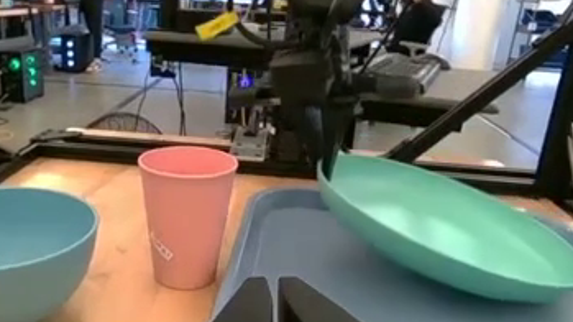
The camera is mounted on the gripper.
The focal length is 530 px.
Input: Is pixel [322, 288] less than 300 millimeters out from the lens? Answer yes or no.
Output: no
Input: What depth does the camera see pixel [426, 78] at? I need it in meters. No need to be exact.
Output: It's about 1.27 meters away.
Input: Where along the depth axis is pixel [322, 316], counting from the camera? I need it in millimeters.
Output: About 85 millimeters.
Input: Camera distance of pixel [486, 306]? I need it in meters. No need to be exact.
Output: Somewhere near 0.48 meters.
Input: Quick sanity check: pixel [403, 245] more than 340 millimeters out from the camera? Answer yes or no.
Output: yes
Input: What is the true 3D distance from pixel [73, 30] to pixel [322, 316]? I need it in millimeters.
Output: approx 5405 millimeters
